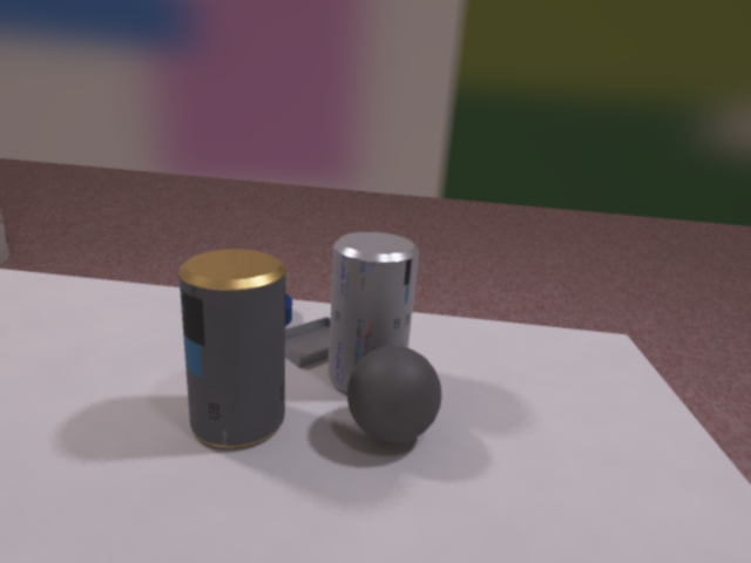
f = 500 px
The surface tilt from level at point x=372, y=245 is 0 deg.
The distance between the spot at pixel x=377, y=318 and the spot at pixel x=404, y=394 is 72 mm.
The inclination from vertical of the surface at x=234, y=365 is 0 deg.
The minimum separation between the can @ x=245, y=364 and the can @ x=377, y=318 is 49 mm.
